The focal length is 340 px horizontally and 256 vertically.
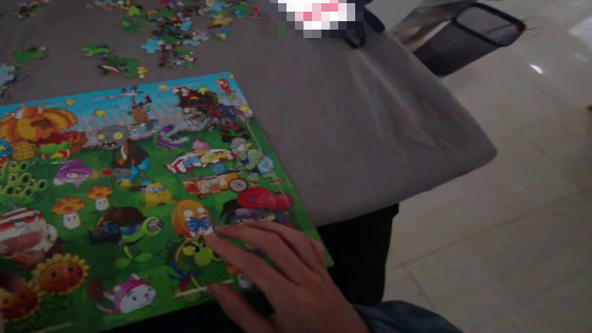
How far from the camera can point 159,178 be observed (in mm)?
331

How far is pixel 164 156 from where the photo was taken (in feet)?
1.12

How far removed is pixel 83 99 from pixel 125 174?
5.14 inches

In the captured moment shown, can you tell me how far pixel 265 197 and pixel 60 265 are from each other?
0.20 metres

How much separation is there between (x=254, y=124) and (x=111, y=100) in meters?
0.17

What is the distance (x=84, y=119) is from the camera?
12.77 inches

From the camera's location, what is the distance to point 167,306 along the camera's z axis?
0.969 ft

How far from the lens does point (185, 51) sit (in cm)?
39.4

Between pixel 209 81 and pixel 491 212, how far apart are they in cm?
127.5

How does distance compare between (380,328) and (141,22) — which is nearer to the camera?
(380,328)

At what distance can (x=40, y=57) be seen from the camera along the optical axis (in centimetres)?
31.9

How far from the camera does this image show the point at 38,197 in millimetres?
283

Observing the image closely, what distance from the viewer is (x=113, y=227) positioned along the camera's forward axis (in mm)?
302

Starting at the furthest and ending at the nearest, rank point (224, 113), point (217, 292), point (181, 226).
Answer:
point (224, 113), point (181, 226), point (217, 292)

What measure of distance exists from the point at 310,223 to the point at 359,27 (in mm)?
367

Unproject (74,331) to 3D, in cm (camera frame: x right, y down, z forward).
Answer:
(-17.7, 17.9, 26.7)

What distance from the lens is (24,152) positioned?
0.953 ft

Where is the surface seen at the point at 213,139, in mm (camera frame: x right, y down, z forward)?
(-90, -38, 367)

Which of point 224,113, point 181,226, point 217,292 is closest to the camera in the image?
point 217,292

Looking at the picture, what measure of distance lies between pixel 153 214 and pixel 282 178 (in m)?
0.14

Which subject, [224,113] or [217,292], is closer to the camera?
[217,292]

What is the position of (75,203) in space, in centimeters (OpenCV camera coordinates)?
(-20.9, 5.2, 29.4)
